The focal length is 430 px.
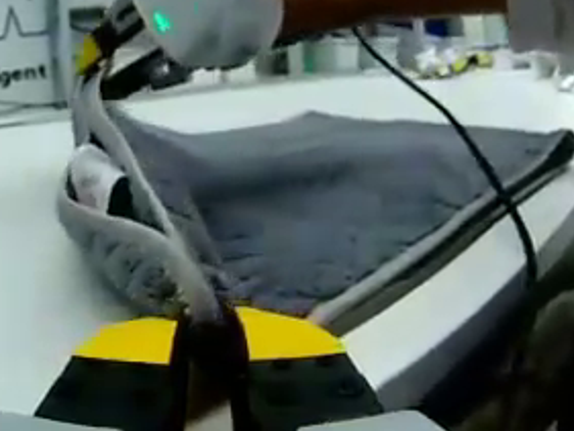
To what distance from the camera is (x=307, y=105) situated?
2.556 feet

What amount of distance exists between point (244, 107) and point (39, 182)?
1.795 ft

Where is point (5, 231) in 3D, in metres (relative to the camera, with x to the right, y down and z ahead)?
(-0.169, 0.017, 0.225)

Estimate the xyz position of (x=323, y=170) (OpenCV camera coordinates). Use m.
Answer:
(0.026, -0.032, 0.310)

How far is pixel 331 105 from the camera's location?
74.8 centimetres

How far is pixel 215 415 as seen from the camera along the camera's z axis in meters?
0.106

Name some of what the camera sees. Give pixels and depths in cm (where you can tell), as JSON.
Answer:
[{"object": "grey towel", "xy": [344, 197], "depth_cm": 25.3}, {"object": "cable", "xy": [485, 160]}]

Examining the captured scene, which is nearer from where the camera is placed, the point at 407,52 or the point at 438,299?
the point at 438,299

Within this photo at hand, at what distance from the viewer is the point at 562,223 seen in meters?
0.200

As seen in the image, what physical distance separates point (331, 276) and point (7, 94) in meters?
2.820

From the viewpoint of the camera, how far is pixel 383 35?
3.926 m

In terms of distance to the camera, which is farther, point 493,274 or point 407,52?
point 407,52

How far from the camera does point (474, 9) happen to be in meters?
0.247

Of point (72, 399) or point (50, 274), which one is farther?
point (50, 274)

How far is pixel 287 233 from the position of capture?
0.692 ft

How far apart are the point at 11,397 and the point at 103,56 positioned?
0.267 m

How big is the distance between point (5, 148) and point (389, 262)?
0.590 m

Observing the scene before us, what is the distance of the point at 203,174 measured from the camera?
31.1 cm
